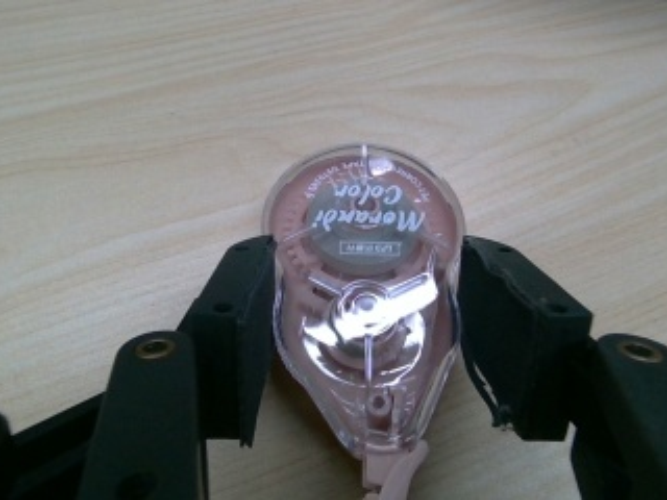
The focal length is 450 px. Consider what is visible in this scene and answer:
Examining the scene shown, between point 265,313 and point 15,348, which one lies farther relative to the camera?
point 15,348

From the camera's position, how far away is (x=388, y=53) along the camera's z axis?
0.172m

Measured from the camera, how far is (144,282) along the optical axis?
0.119 m

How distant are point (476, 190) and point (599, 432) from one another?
87 millimetres

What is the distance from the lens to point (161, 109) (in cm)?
15.3

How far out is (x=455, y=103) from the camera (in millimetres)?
159

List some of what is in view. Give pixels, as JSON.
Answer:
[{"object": "clear pink correction-tape dispenser", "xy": [361, 303]}]

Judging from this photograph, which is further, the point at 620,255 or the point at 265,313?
the point at 620,255

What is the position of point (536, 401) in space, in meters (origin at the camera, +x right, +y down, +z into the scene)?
(0.033, 0.024, 0.073)

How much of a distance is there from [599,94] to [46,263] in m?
0.188

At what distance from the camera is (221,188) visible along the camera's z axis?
0.447ft

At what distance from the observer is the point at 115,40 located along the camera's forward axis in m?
0.171

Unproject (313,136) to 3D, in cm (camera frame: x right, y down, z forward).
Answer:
(-0.6, -3.7, 14.8)

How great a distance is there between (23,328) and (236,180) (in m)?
0.068

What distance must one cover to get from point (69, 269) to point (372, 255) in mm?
83

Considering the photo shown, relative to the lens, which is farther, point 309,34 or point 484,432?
point 309,34

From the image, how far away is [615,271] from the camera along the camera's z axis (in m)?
0.126

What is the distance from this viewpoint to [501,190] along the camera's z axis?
0.456 ft
